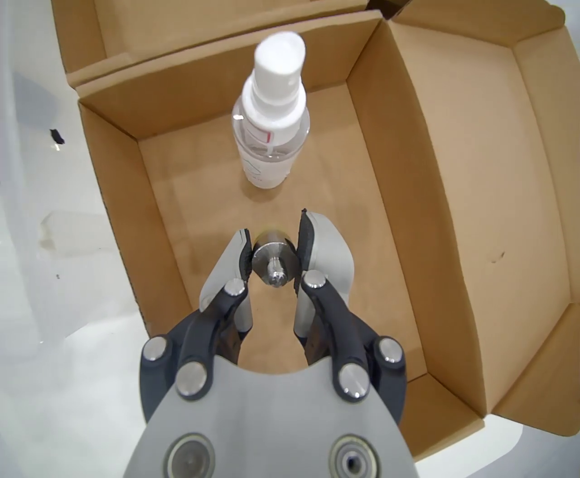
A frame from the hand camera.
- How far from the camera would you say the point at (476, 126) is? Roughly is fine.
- 16 cm
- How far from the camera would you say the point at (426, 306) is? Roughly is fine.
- 20 cm
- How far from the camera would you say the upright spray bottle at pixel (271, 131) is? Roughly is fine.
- 9 cm
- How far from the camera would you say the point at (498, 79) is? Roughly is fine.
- 18 cm
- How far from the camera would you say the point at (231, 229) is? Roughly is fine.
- 20 cm
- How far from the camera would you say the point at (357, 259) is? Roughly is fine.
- 21 cm
